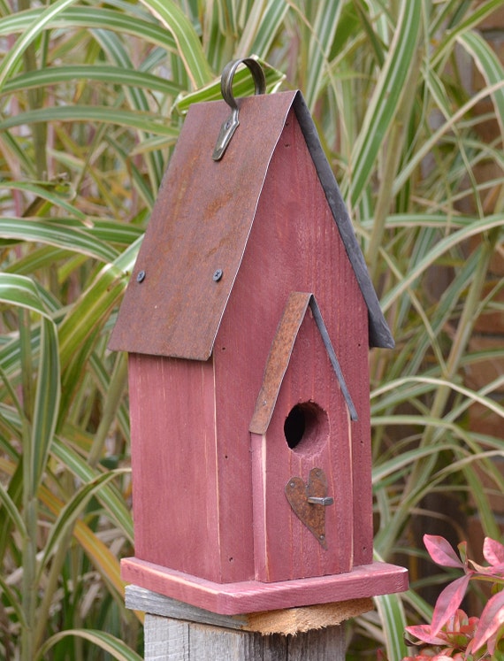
The real-world distance between the weathered wood plank at (x=249, y=620) and the birdhouse front wall at (x=229, y=386) is approximately 17.0 cm.
The depth of the birdhouse front wall at (x=229, y=386) is 114.4 cm.
Looking through the camera, the birdhouse at (x=252, y=369) is about 115.6 cm away.
The camera is separated from the birdhouse base platform by 112.9 cm.
From where the picture was taken, the weathered wood plank at (x=249, y=620) is about 115.5 cm away.
Of the pair the point at (x=154, y=423) and the point at (x=396, y=53), the one farther out is the point at (x=396, y=53).
The straight-line distance between the birdhouse base platform at (x=264, y=592) and the point at (x=154, y=423) is 17.0 cm.
